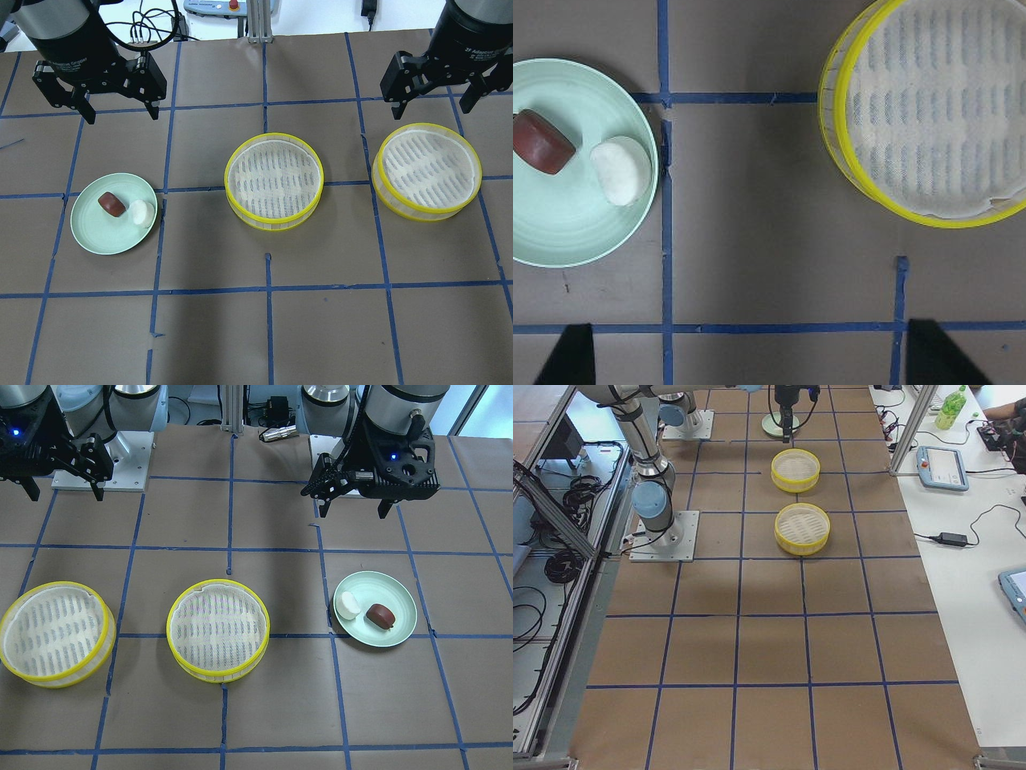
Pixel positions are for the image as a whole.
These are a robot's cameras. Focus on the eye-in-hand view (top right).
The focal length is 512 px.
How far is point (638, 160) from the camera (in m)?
0.472
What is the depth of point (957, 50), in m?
0.467
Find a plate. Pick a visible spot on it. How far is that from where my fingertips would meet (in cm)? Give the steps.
Where the fingertips would meet: at (746, 336), depth ≈ 16.0 cm
Plate: at (516, 206), depth ≈ 50.3 cm
Forward = object depth − fingertip depth = 50.3 − 16.0 = 34.3 cm
Right of the fingertips ≈ -19.9 cm
Down from the fingertips ≈ -0.5 cm
Total distance = √(forward² + right² + down²) = √(34.3² + (-19.9)² + (-0.5)²) = 39.7 cm
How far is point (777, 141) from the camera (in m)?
0.506
